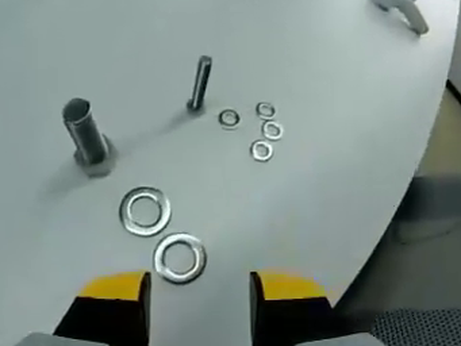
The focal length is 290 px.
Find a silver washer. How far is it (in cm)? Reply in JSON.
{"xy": [180, 277], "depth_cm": 17.8}
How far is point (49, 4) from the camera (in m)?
0.290
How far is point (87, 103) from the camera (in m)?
0.154
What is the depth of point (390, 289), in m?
0.187
